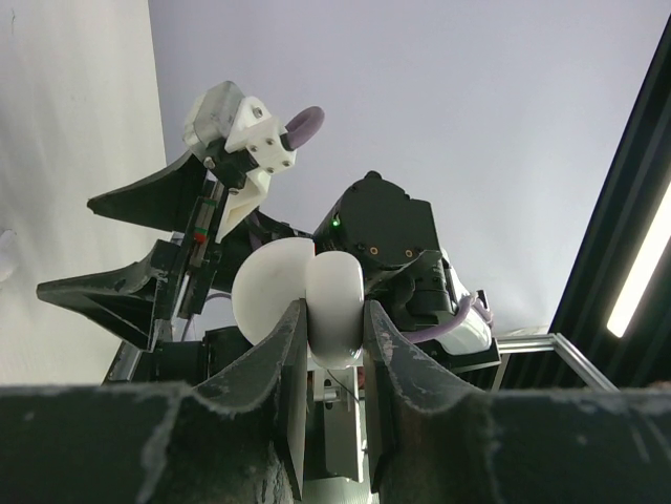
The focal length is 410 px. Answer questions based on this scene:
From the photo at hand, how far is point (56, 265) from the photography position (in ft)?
1.00

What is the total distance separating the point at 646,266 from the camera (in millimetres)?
1918

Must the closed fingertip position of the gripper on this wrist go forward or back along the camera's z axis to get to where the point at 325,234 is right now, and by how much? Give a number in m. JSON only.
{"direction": "forward", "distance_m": 0.091}

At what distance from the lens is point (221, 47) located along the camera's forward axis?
663 millimetres

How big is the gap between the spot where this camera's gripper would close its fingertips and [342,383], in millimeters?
1054

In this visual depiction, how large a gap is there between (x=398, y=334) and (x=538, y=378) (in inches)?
119.87

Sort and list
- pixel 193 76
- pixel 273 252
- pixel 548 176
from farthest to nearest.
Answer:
1. pixel 548 176
2. pixel 193 76
3. pixel 273 252

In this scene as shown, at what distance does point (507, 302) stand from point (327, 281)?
1.00 metres

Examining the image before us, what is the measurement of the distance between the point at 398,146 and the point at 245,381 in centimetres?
76.2

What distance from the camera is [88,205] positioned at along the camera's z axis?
305 millimetres

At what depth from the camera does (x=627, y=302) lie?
2.03 metres

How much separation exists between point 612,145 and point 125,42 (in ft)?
3.02

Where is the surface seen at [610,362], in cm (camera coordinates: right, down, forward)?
(142.3, 59.1, 214.3)

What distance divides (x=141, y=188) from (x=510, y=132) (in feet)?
2.41

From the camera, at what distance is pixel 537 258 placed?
3.209ft

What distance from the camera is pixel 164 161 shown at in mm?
647

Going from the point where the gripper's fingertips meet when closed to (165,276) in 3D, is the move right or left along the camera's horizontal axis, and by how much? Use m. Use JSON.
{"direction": "left", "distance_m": 0.088}

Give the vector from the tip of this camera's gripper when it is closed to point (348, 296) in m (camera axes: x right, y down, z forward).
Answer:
(0.004, -0.004, -0.015)

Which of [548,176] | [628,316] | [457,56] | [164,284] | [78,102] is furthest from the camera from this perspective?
[628,316]

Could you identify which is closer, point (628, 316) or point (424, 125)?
point (424, 125)

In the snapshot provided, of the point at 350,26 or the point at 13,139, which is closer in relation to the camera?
the point at 13,139

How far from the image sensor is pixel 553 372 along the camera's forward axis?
8.435ft

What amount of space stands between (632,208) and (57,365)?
8.043 ft

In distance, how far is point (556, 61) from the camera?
76.2cm

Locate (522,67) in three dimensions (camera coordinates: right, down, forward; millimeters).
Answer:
(338, -343, 758)

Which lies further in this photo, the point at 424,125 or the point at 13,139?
the point at 424,125

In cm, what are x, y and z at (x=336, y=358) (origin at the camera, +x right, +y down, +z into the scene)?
(-0.2, 3.6, 13.8)
